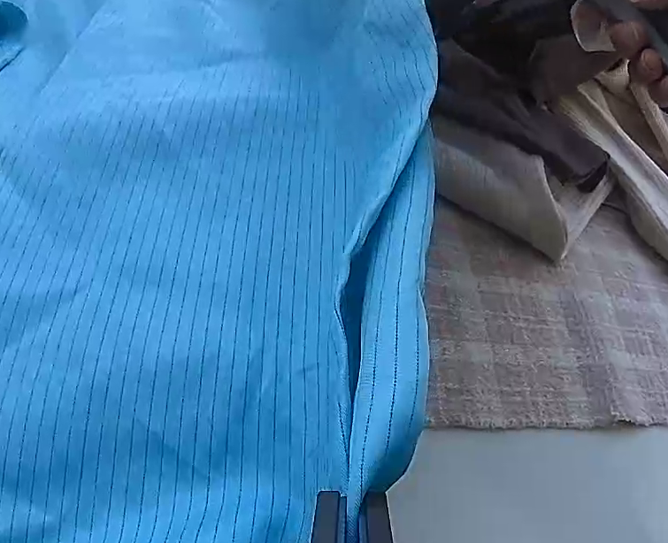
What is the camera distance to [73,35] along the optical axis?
28.9 centimetres

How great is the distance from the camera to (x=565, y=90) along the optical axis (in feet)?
1.103

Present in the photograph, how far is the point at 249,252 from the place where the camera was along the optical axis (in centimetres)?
21.6

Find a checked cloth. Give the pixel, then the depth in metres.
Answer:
(584, 332), 0.260 metres

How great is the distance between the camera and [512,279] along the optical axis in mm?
267

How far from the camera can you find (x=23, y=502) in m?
0.136

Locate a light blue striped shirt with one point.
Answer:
(26, 261)

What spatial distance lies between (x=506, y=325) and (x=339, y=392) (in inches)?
4.21

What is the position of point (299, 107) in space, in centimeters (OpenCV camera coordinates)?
(-1.8, -8.5, 27.3)

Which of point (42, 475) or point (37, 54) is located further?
point (37, 54)

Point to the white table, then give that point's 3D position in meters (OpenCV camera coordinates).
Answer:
[584, 500], at (0.108, 0.095, 0.201)

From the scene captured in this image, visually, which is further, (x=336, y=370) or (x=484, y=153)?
(x=484, y=153)

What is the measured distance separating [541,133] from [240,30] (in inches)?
7.62

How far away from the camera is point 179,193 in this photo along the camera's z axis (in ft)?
0.754

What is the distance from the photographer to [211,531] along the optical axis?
144mm

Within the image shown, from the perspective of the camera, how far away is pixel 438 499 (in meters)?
0.186

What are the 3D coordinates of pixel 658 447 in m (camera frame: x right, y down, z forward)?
(0.164, 0.083, 0.229)

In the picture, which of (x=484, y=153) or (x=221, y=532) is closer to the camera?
(x=221, y=532)

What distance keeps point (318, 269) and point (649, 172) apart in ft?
0.878

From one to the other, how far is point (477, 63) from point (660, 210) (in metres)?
0.157
